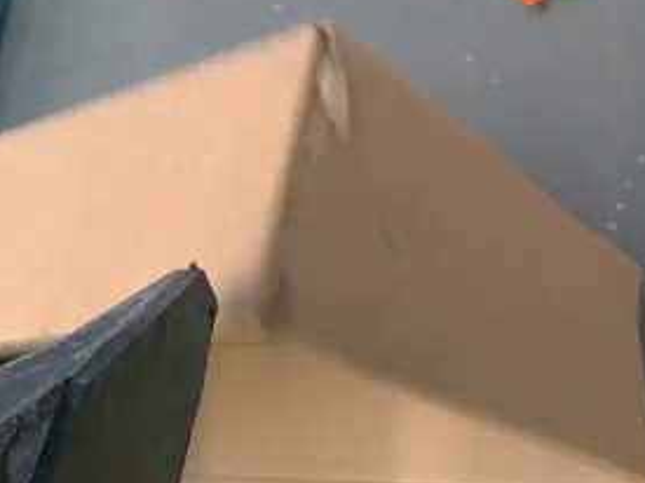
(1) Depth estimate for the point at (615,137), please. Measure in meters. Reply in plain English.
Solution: Looking through the camera, the point at (615,137) is about 0.348 m away.
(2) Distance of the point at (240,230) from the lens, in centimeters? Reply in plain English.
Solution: The camera is separated from the point at (240,230) by 16.8 cm.
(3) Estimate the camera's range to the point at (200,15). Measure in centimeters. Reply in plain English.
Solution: The point at (200,15) sits 55.4 cm from the camera.
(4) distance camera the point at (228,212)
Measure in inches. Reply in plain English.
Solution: From the lens, the point at (228,212) is about 6.8 in away.
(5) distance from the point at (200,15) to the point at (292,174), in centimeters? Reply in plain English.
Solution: Measured point to point, the point at (200,15) and the point at (292,174) are 41.1 cm apart.
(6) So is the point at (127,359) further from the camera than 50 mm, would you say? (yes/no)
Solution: Yes
